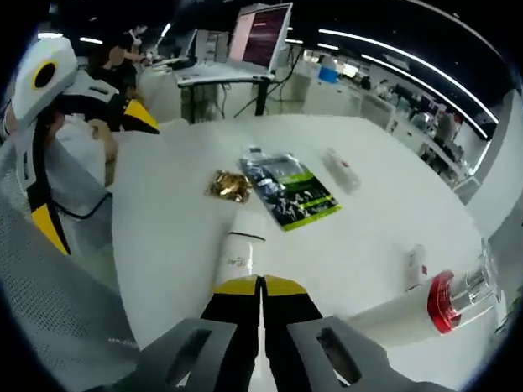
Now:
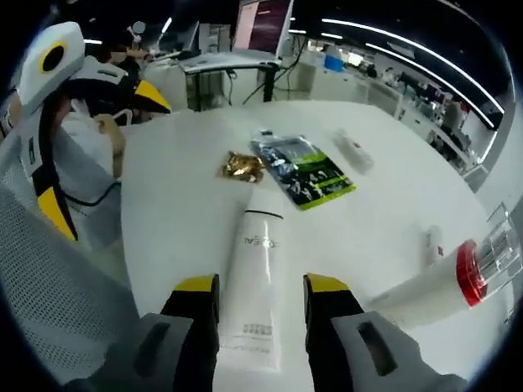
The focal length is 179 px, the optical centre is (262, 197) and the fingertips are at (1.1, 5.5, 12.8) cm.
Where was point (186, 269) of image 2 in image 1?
[174, 285]
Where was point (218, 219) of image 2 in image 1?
[205, 238]
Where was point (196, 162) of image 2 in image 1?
[185, 178]
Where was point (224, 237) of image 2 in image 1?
[210, 256]
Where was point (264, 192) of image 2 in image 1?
[247, 214]
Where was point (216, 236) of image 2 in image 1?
[202, 255]
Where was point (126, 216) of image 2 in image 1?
[117, 228]
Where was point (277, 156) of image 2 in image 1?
[264, 175]
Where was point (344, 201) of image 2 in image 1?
[328, 221]
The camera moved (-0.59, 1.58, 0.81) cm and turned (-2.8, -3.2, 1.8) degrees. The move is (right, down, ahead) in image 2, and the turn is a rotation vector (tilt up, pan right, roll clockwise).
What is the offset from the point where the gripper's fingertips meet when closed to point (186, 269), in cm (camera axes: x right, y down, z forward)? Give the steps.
Same point in image 1: (174, 285)
Lens distortion: too large to triangulate
Depth by eye ~ 15.5 cm
Right of the camera ~ -7.5 cm
Down from the camera ~ 7.1 cm
From the fingertips = (right, down, depth) - fingertips = (-7.5, 7.1, 15.5) - (1.1, 5.5, 12.8) = (-8.6, 1.6, 2.7) cm
Between the fingers? no
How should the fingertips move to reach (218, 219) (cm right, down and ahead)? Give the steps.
Same point in image 1: (205, 238)
Lens distortion: too large to triangulate
Depth by eye ~ 20.0 cm
Right of the camera ~ -5.1 cm
Down from the camera ~ 2.5 cm
From the fingertips = (right, down, depth) - fingertips = (-5.1, 2.5, 20.0) - (1.1, 5.5, 12.8) = (-6.2, -3.0, 7.2) cm
Between the fingers? no
